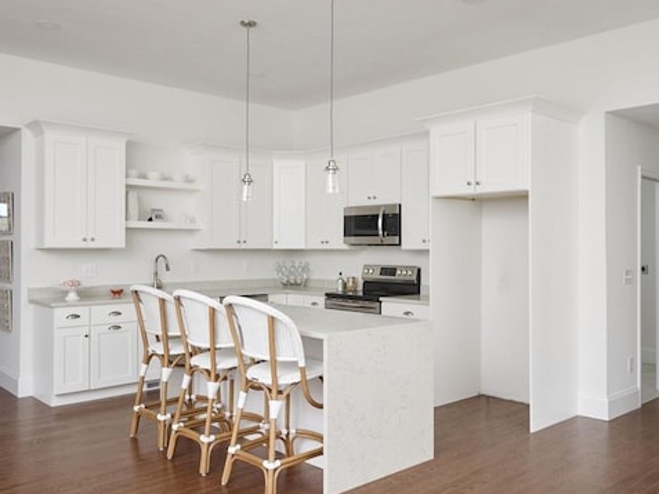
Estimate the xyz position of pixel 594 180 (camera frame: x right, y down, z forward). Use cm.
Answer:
(200, -51, 481)

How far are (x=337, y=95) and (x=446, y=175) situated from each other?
7.54 ft

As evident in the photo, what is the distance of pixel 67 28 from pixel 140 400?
2.77m

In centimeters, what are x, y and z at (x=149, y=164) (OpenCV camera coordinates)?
(-177, -81, 613)

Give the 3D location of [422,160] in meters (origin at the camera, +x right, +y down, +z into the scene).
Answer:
(0.81, -0.76, 5.57)

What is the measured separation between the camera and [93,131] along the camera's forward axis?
5365 mm

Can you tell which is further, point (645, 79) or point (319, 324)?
point (645, 79)

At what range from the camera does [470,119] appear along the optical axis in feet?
15.4

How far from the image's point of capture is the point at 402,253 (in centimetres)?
615

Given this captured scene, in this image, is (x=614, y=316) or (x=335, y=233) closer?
(x=614, y=316)

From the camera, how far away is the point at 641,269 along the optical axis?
5.51 m

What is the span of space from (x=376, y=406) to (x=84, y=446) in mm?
1975

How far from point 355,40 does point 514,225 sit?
1.99 m

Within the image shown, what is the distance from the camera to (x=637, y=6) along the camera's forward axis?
4.27 m

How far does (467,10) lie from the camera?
14.1ft

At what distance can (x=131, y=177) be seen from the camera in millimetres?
5843

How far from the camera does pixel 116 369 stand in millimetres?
5320

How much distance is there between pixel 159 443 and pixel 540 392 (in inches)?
104

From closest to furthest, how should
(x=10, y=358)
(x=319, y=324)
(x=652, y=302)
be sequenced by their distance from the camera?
1. (x=319, y=324)
2. (x=10, y=358)
3. (x=652, y=302)

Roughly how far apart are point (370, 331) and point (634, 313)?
110 inches

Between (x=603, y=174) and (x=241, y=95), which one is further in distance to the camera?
(x=241, y=95)

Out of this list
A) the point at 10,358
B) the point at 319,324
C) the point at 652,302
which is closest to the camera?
the point at 319,324

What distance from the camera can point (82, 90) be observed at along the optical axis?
18.6ft
